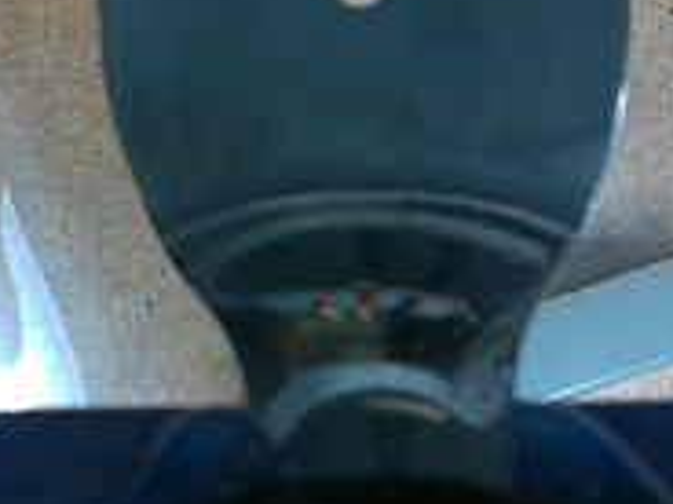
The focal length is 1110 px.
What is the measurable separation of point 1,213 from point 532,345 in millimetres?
153

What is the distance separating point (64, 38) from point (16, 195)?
0.047 metres

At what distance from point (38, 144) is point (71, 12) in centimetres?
3.8

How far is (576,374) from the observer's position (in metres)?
0.257

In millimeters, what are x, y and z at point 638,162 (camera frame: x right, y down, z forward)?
(84, -25, 321)

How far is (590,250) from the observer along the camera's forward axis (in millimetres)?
320

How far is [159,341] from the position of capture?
0.313 meters

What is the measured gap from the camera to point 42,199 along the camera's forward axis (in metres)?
0.312

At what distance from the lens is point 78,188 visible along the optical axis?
313mm

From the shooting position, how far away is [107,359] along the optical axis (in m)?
0.312

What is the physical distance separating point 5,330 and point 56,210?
3.7 centimetres

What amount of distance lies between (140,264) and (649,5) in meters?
0.160

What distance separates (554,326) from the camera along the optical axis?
258mm

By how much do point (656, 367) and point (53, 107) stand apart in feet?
0.574

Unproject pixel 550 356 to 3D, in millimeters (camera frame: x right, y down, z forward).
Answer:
(48, 24, 257)

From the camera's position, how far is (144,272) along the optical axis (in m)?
0.313

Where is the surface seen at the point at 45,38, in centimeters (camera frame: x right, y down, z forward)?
(-8.2, -6.1, 31.3)

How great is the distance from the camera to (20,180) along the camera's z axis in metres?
0.312
